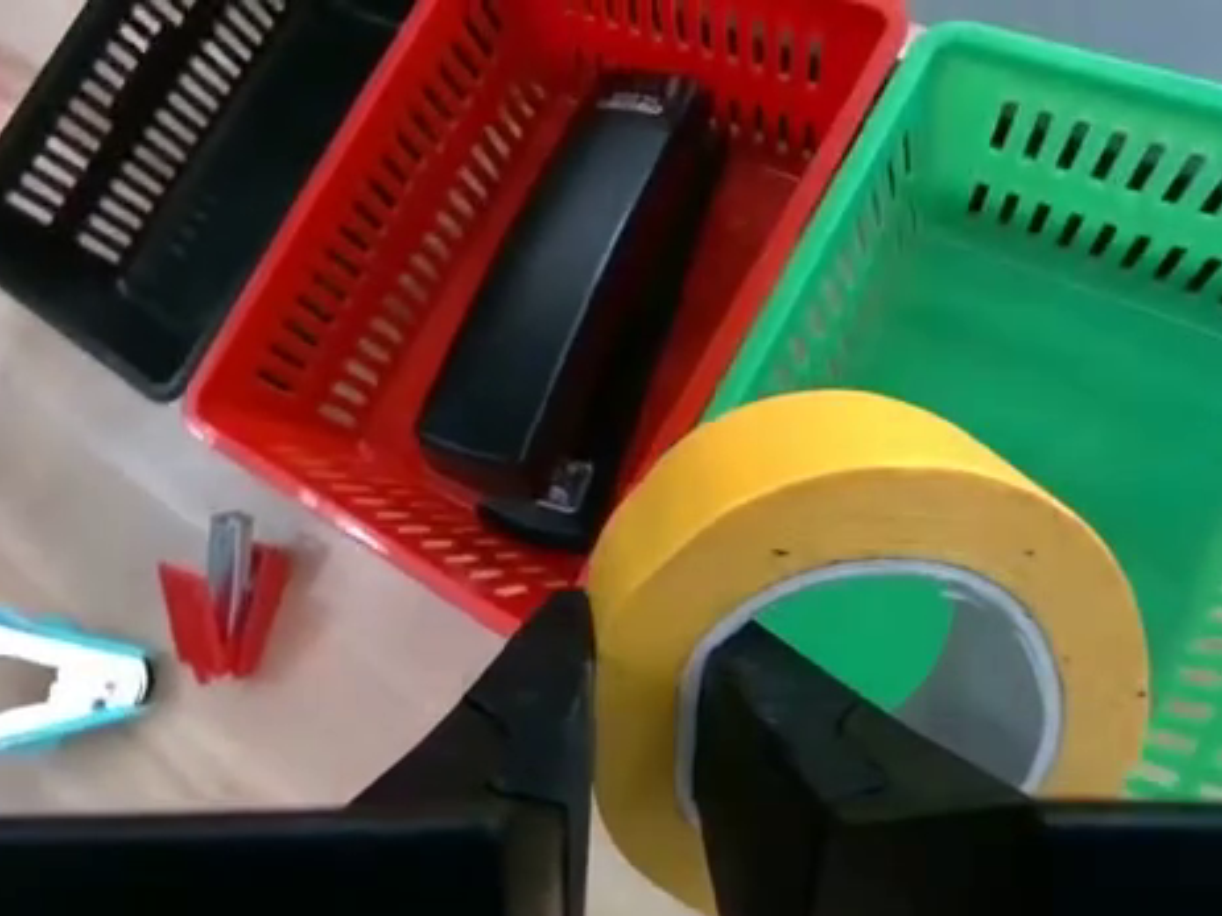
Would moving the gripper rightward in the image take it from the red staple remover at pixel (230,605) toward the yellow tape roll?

yes

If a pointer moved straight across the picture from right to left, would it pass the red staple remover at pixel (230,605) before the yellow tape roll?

no

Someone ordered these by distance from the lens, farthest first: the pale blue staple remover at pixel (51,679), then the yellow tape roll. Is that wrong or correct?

correct

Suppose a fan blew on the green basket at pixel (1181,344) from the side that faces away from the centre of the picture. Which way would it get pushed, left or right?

left

